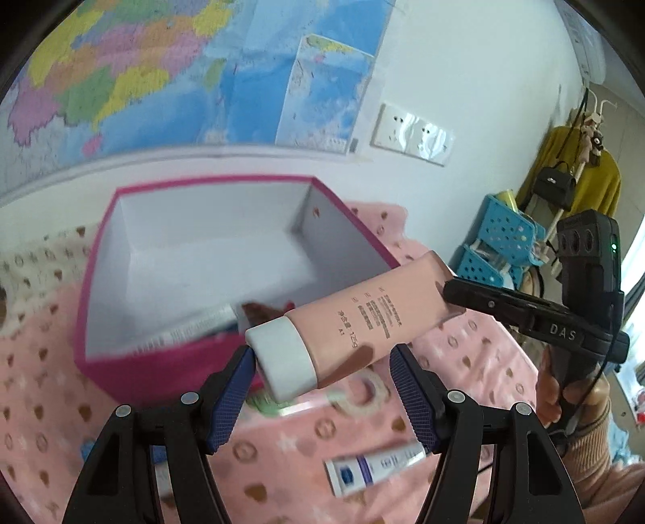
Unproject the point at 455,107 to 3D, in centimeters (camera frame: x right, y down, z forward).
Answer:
(29.6, -39.7, 39.6)

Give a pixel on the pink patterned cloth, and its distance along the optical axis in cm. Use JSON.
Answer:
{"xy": [476, 355], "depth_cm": 32.2}

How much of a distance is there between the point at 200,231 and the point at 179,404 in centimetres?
32.0

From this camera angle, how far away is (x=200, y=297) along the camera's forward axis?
27.8 centimetres

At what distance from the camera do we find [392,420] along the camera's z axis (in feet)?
0.752

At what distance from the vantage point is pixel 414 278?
0.171 meters

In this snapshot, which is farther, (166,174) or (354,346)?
(166,174)

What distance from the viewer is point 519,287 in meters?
0.885

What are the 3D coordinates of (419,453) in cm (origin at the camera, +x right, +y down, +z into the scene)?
(9.2, 16.2, 18.4)

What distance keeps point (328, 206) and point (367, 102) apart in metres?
0.204

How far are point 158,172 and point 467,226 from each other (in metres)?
0.910

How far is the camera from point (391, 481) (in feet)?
0.574

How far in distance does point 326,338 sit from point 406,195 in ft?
1.645

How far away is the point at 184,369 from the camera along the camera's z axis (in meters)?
0.141

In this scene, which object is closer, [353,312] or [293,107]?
[353,312]

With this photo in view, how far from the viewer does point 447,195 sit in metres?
0.603

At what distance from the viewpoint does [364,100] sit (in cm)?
32.8

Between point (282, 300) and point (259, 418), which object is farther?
point (282, 300)

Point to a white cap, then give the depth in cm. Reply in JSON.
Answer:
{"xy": [284, 358], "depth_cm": 11.2}

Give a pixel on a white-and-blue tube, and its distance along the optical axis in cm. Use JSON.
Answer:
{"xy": [375, 468], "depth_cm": 17.5}
